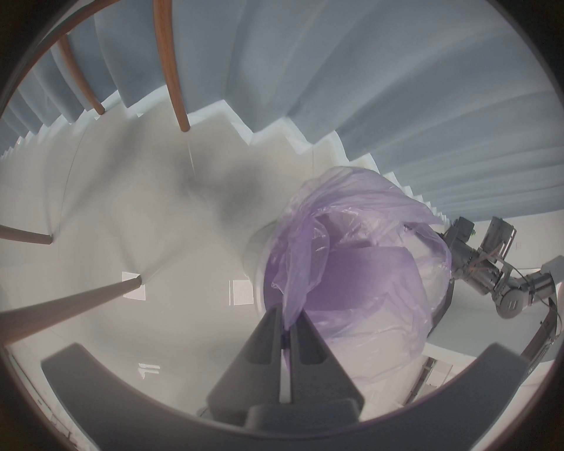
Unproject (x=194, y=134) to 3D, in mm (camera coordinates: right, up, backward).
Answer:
(-242, 252, -347)

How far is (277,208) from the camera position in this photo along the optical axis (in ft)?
1.41

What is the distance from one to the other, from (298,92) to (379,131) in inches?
10.16

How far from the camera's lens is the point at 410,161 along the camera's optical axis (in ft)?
1.46

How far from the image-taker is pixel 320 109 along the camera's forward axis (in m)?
0.33

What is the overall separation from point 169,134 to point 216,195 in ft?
0.76

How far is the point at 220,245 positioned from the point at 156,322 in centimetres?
26.6

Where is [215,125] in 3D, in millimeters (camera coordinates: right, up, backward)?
(-193, 291, -370)

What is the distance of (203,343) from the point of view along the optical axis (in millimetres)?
306

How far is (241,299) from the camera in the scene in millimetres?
363

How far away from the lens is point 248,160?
0.41 metres

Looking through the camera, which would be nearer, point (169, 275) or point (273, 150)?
point (169, 275)

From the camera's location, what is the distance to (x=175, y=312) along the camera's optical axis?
0.29 meters

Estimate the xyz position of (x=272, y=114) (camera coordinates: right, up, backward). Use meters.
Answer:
(-0.025, 0.285, -0.334)

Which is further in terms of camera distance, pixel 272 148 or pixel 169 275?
pixel 272 148

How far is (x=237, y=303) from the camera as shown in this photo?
1.171ft

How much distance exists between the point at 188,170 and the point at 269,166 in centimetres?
22.4

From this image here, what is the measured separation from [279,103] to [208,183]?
26.7 cm

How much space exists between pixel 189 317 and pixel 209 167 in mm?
385

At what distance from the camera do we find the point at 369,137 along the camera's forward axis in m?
0.39
